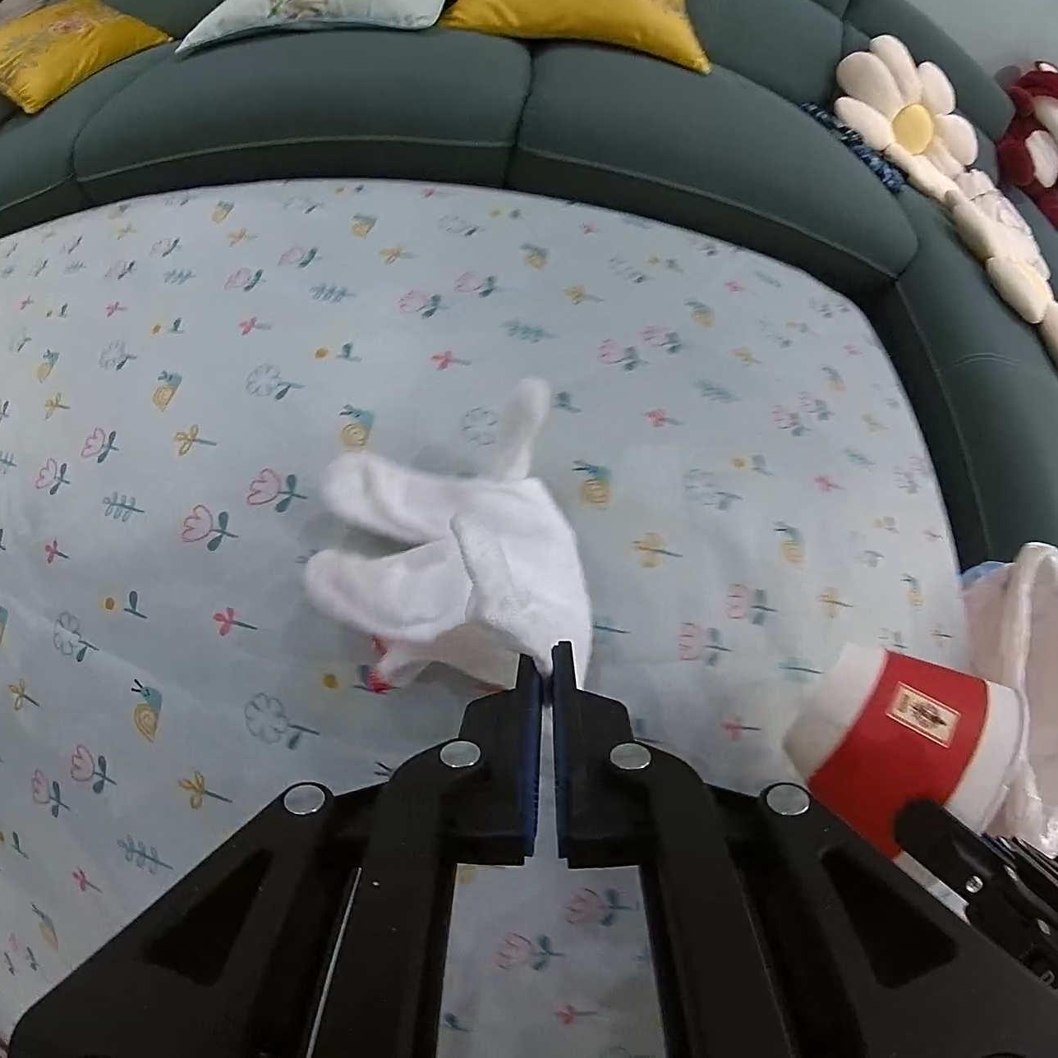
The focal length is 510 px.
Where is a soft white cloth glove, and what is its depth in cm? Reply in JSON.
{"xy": [487, 585], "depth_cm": 13.8}
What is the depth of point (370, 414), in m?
0.19
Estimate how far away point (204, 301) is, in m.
0.19
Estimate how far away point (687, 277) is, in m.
0.27
